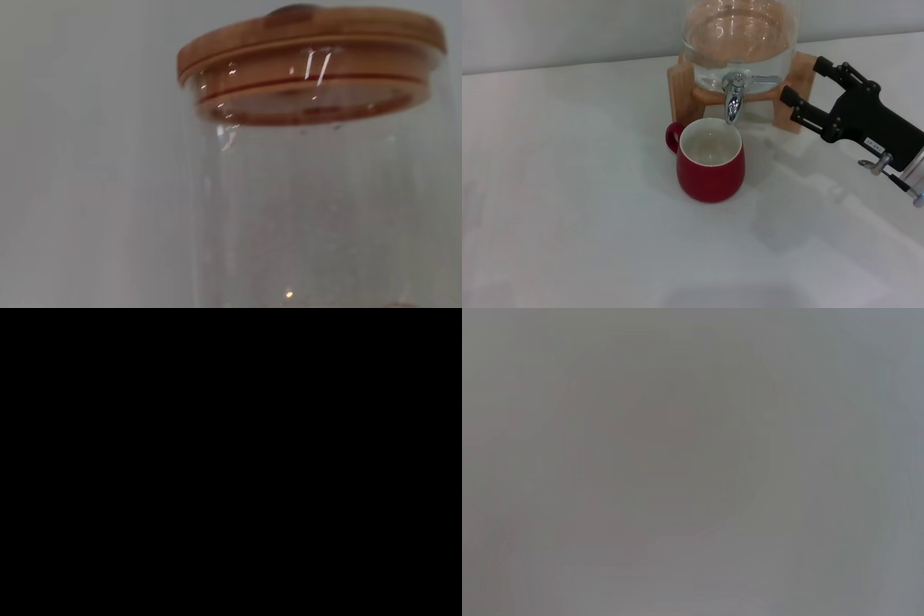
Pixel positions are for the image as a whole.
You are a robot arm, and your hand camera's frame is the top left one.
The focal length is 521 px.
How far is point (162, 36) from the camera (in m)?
0.55
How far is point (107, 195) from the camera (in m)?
0.59
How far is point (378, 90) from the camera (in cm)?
27.4
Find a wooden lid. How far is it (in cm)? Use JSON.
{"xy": [310, 48], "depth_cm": 24.3}
